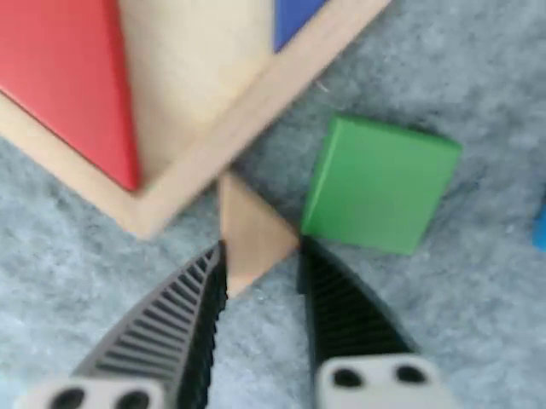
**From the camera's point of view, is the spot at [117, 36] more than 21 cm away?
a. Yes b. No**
b.

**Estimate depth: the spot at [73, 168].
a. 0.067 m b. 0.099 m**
b.

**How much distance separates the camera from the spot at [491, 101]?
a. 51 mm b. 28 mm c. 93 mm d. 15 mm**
c.

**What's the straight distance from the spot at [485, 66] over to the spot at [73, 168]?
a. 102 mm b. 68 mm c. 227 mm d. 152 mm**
a.

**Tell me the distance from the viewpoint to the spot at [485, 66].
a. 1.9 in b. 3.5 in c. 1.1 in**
b.

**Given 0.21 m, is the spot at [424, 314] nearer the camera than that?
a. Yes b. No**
a.

